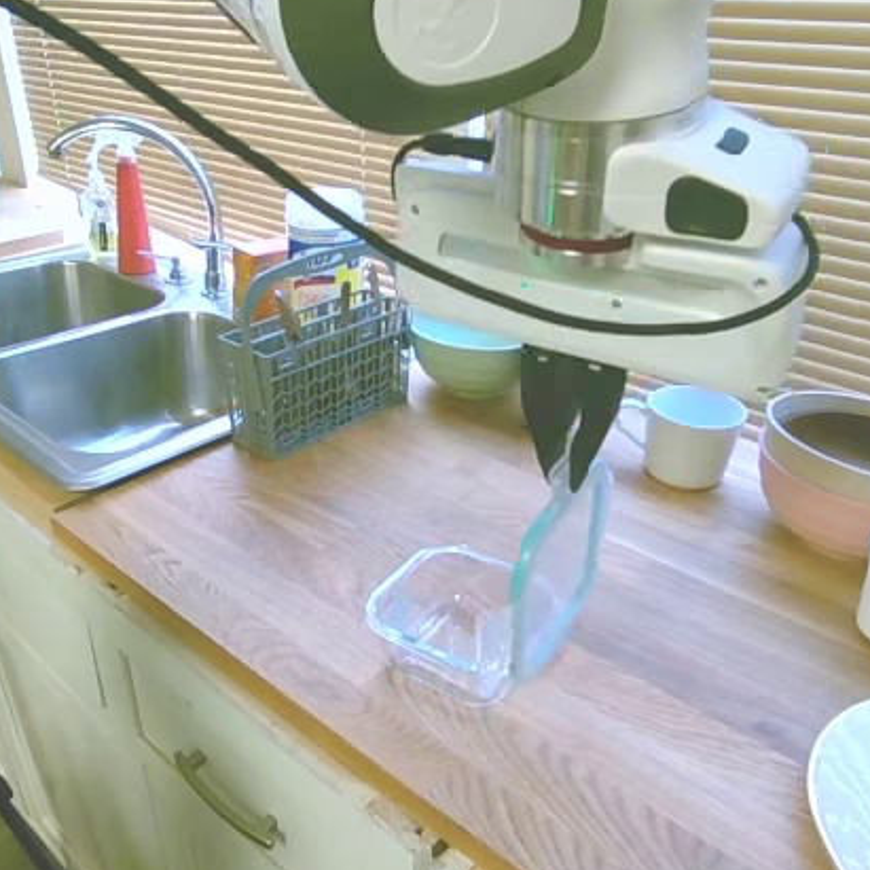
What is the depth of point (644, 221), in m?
0.34
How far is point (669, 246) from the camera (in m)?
0.34
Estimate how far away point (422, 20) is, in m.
0.26
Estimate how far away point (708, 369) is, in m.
0.38
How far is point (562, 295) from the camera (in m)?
0.40
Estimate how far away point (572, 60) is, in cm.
28.6
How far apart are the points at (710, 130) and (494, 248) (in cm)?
11.0
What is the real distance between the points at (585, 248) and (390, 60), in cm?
13.6
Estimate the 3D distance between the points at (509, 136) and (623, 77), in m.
0.05
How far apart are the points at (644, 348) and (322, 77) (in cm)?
19.8
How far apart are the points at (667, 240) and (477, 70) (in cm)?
11.7
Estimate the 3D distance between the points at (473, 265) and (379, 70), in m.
0.16
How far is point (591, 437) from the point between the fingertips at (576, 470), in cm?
4.1
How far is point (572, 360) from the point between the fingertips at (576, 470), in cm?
8.4
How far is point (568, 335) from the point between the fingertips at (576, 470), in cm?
10.4
